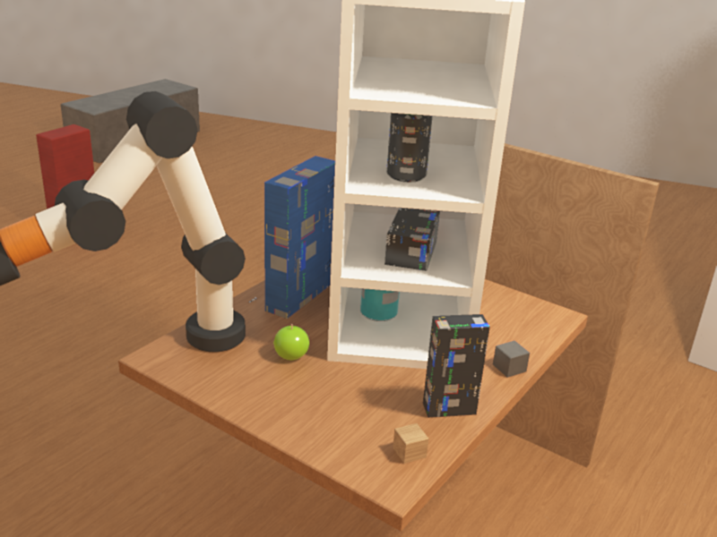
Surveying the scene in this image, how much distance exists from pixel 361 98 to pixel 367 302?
447 millimetres

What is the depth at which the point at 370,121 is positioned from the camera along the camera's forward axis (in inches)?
59.30

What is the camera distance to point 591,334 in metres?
1.951

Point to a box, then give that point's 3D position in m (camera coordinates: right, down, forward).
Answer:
(412, 238), at (0.093, -0.052, 1.364)

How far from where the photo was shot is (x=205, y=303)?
141.4 cm

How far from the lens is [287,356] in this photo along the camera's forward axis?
1405 millimetres

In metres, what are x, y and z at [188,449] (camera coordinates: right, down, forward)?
(-0.448, 0.478, 2.086)

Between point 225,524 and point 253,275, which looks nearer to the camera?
point 225,524

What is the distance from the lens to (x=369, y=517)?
190.7 centimetres

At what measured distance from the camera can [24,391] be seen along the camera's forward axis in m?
2.264

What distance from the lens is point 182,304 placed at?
272.9 centimetres

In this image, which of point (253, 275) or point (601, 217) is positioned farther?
point (253, 275)

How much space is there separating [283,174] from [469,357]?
0.502 m

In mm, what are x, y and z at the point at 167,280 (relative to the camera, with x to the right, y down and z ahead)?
(-694, 44, 2872)

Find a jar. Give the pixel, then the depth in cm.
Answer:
[409, 147], 129.7 cm

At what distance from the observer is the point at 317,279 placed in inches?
63.75

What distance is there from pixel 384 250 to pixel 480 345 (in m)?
0.293

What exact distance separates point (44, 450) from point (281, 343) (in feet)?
3.294

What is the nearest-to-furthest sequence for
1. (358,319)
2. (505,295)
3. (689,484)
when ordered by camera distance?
(358,319) → (505,295) → (689,484)

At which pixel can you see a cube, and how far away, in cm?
(410, 443), 118.8 cm
